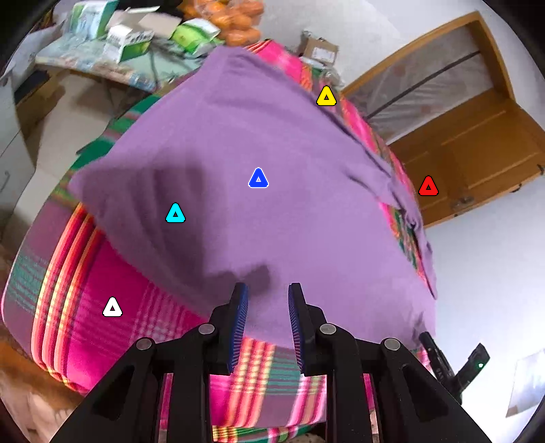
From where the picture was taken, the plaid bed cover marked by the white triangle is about 0.094 metres away.
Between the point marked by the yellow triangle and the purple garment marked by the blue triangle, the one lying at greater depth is the point marked by the yellow triangle.
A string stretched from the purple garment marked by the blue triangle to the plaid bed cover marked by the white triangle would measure 0.148 metres.
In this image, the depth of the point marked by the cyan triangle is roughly 0.127 metres.
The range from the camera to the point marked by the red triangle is 1.192 metres.
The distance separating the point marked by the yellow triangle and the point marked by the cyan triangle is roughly 0.485 metres.
